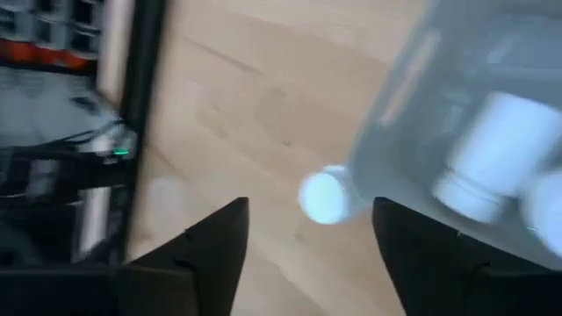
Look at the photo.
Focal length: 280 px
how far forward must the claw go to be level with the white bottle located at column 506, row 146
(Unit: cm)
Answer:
6.6cm
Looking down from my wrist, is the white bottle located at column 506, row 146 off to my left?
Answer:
No
